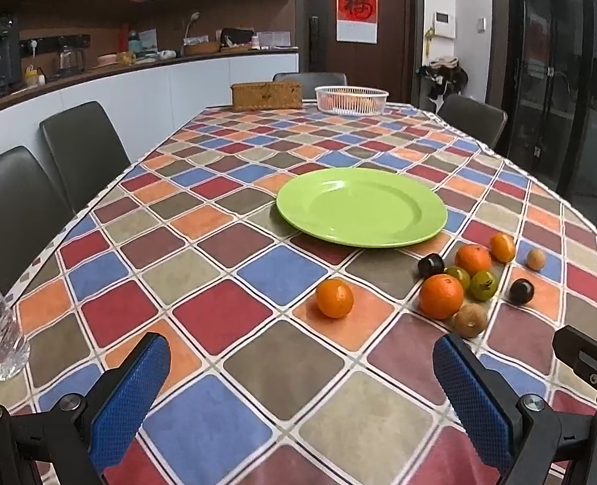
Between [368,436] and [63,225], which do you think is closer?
[368,436]

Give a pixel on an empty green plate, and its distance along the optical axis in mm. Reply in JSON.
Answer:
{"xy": [361, 214], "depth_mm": 403}

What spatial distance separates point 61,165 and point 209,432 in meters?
1.04

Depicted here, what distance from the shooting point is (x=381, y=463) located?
0.16m

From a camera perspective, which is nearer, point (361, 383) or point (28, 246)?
point (361, 383)

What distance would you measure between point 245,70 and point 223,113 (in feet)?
3.52

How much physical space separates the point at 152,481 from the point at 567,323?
1.243 ft

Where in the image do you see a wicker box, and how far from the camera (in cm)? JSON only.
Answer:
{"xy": [267, 95], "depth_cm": 106.2}

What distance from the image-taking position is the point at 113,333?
241 millimetres

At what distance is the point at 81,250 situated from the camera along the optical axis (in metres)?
0.35

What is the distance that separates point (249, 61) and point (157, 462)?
2.20 metres

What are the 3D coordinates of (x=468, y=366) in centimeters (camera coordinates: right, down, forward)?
(5.3, 3.8, 8.4)

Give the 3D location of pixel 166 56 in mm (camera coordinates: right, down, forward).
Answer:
(-945, -1321, 1861)

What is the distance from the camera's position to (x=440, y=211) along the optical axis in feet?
1.26

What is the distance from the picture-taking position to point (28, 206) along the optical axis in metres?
0.61

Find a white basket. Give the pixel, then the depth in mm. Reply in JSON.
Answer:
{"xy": [351, 100], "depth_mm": 979}

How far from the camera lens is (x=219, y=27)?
192.9 cm

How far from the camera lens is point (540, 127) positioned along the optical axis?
140.8 cm

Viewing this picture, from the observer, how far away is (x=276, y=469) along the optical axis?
0.15 meters

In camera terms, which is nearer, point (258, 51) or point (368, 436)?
point (368, 436)
